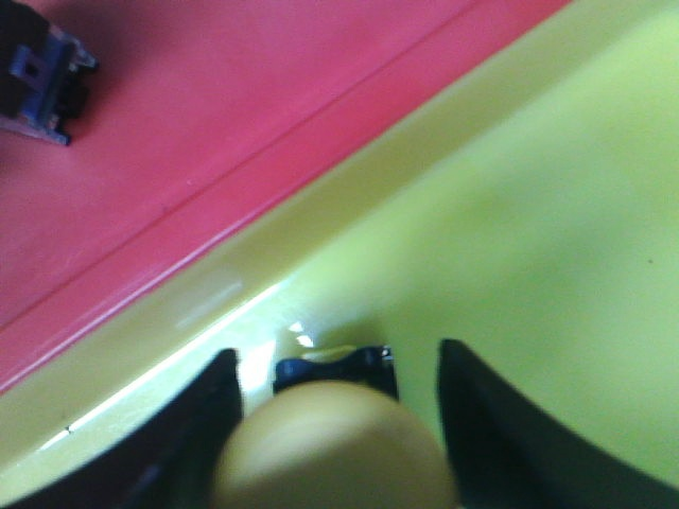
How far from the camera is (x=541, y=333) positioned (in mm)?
152

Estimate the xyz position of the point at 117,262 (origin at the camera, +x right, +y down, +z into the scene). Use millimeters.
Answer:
(-57, 5, 133)

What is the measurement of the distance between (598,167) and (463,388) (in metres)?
0.097

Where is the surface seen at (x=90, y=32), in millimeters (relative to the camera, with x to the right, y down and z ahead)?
(-84, -70, 175)

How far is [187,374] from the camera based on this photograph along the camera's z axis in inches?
6.20

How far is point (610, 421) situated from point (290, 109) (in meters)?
0.132

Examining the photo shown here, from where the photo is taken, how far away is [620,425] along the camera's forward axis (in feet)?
0.480

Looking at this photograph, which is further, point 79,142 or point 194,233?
point 79,142

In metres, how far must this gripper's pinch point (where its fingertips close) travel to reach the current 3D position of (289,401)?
0.036

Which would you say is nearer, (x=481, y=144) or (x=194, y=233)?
(x=194, y=233)

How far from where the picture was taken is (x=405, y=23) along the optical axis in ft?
0.548

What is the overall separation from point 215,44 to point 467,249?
0.105 m

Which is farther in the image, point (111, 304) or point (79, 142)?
point (79, 142)

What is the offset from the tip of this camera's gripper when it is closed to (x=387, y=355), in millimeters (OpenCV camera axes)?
(13, 2, 37)

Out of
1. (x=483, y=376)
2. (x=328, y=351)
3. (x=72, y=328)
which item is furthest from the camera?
(x=328, y=351)

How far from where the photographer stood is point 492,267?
0.511 feet

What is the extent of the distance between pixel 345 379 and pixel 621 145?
10.8 centimetres

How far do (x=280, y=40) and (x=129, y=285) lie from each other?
9.2 centimetres

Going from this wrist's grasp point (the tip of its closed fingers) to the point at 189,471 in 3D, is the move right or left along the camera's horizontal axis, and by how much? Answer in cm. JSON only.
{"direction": "left", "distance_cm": 2.3}

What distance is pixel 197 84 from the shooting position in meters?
0.169

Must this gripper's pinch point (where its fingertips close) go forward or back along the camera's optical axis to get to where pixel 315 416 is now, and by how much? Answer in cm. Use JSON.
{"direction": "back", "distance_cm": 3.6}

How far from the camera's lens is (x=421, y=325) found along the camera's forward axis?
6.10 inches

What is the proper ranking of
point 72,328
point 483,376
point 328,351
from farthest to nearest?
point 328,351 > point 72,328 > point 483,376

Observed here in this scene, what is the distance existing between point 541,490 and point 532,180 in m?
0.112

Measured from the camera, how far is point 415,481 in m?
0.077

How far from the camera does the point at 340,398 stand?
82mm

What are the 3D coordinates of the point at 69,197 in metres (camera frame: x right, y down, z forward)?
(-0.087, -0.015, 0.167)
